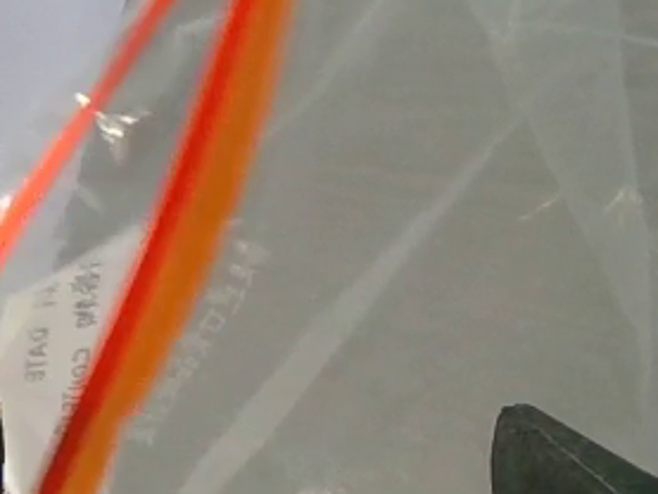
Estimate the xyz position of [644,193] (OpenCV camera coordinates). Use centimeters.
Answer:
(11.8, -1.9, 36.2)

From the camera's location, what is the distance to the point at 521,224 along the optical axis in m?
0.403

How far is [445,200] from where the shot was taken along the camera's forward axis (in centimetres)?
43.7

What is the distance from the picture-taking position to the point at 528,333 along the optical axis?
0.387 metres

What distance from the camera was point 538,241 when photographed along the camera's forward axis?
0.394 m

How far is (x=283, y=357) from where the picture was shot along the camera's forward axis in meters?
0.486

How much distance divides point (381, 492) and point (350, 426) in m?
0.037

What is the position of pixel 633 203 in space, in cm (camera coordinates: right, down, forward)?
(11.5, -1.6, 36.4)

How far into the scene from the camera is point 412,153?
46.0 cm

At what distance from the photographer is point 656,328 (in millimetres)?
345

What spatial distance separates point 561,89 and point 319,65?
15.5 centimetres

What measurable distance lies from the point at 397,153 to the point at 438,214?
4.5 centimetres

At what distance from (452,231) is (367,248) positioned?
0.052 meters

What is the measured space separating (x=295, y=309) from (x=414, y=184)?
0.093m

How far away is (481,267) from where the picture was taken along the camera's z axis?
0.414m

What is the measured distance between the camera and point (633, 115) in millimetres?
374

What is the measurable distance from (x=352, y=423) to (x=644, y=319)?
6.03 inches

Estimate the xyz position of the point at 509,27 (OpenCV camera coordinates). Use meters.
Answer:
(0.080, -0.097, 0.431)
